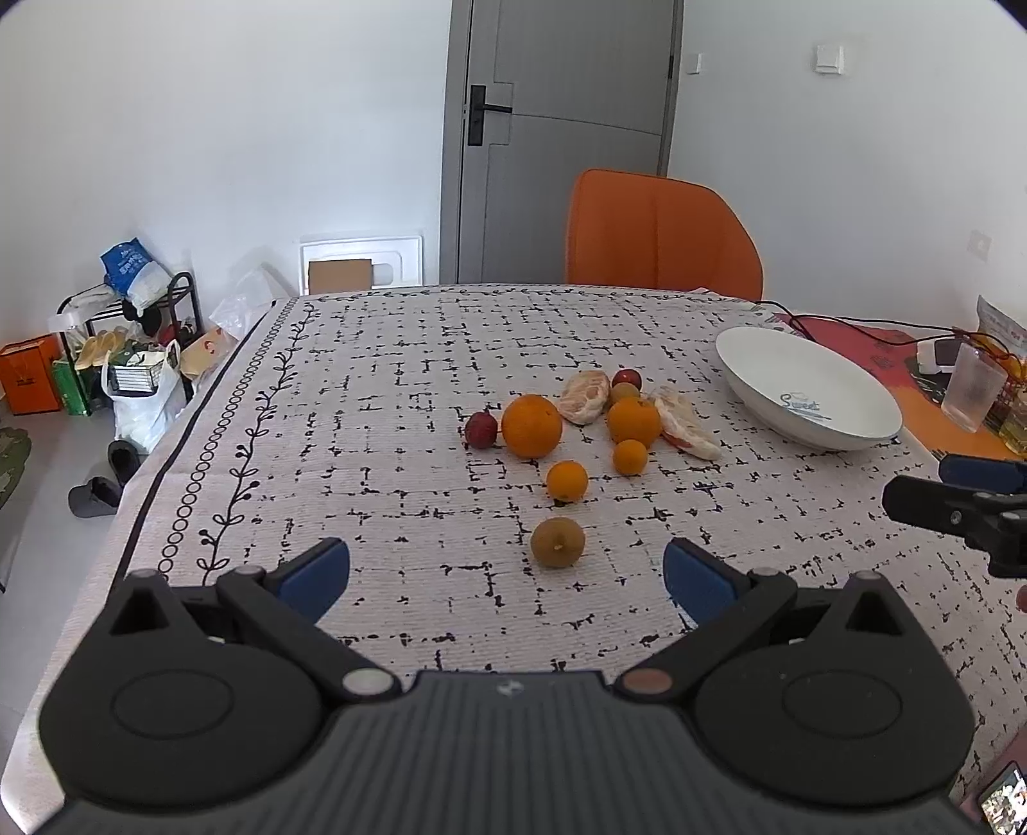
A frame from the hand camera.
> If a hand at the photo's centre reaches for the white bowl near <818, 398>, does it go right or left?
Right
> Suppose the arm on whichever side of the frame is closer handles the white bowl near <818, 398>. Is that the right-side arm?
Yes
